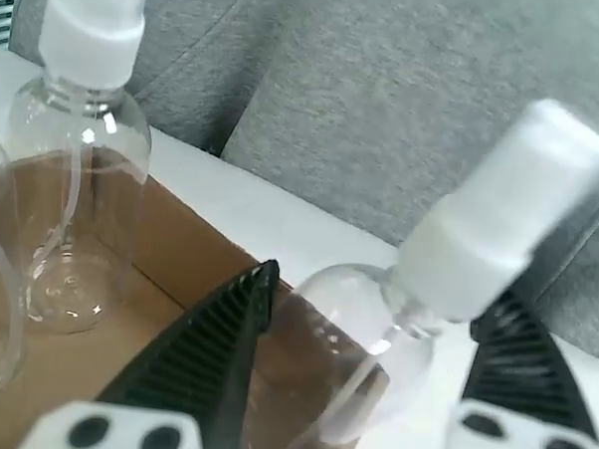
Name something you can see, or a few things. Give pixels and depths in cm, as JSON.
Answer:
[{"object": "brown cardboard box", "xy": [174, 241], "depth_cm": 19.0}]

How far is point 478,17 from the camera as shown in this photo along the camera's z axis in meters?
0.204

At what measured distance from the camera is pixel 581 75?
0.200m

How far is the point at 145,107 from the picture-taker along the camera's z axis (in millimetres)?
322

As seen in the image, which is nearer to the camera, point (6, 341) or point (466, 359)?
point (6, 341)

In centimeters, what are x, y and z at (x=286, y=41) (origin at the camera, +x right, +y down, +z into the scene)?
(-0.7, -9.9, 24.5)

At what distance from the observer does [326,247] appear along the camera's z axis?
27.3cm

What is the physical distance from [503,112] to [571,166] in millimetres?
155

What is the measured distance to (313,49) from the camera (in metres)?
0.237

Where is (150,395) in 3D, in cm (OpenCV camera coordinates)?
(-2.7, 3.1, 8.3)

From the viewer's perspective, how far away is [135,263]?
205 millimetres

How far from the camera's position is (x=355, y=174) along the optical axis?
270 millimetres

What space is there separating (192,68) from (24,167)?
182 mm

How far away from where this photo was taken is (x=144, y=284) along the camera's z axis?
207mm

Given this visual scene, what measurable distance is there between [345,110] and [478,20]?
78 mm

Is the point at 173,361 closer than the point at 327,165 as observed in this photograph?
Yes

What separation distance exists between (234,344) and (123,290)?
4.56 inches
